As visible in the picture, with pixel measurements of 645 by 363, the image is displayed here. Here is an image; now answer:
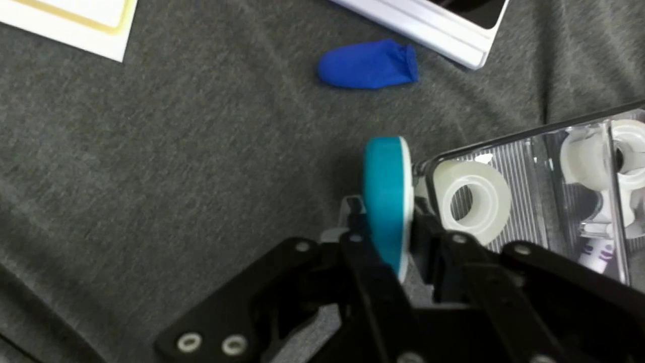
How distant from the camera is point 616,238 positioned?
273 mm

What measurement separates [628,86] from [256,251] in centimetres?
28.1

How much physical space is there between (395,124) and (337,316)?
129 millimetres

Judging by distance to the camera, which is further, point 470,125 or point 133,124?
point 470,125

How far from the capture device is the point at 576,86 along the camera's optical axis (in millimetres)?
255

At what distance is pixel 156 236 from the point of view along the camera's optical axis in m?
0.216

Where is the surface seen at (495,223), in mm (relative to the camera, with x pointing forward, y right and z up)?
(236, 110, -26)

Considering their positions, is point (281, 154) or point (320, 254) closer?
point (320, 254)

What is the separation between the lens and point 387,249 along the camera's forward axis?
160 millimetres

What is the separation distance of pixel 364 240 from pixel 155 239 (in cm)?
14.3

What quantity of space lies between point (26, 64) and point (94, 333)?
0.152 metres

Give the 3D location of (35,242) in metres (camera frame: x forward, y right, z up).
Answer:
(0.203, -0.157, -0.033)

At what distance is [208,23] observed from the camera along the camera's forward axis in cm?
21.0

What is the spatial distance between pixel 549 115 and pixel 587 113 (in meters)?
0.030

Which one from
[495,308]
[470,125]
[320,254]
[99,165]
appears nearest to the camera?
[495,308]

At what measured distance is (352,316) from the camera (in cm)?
9.3

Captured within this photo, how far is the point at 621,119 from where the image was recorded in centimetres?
26.0

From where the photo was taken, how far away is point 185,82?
0.691ft

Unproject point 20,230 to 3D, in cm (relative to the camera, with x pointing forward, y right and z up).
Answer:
(20.1, -16.4, -2.6)

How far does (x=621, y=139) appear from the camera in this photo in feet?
0.857

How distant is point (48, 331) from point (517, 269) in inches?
9.45

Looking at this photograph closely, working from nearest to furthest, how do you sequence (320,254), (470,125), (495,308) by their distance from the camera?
1. (495,308)
2. (320,254)
3. (470,125)

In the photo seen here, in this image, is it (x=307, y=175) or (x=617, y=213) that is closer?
(x=307, y=175)
